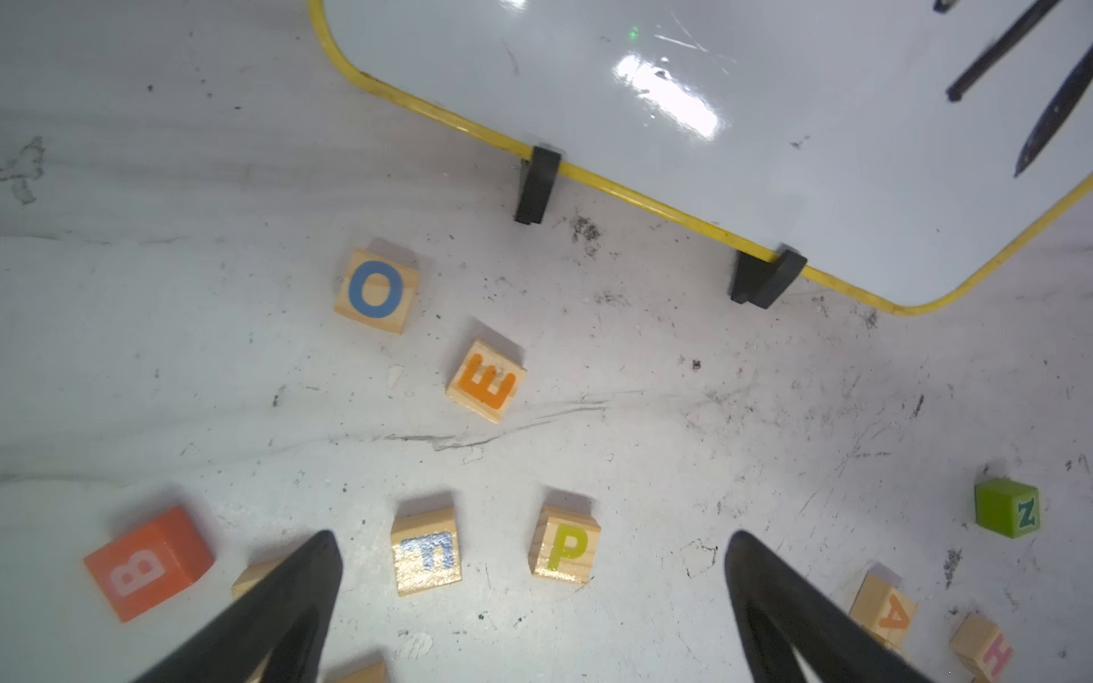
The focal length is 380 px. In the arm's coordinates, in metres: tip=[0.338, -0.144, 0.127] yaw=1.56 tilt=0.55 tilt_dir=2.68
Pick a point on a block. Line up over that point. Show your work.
Block: pixel (887, 615)
Going straight down, the gripper lands at: (484, 445)
Offset right in the image ≈ 0.259 m
Offset up in the image ≈ -0.117 m
Image right, in the arm's axes = (cos(yaw), sin(yaw)) = (cos(1.56), sin(1.56)) = (0.011, 1.000)
Image up, in the arm's axes = (-sin(yaw), cos(yaw)) = (-1.000, 0.011)
Move = offset right · image right + offset up · image up = 0.259 · (0.011, 1.000) + (-0.117) · (-1.000, 0.011) = (0.120, 0.258) m
Target = tip + move = (0.338, -0.144) + (0.120, 0.258) = (0.458, 0.114) m
Distance to move = √(0.120² + 0.258²) = 0.285 m
Lined up before moving (within 0.02 m)? 0.285 ≥ 0.02, so no
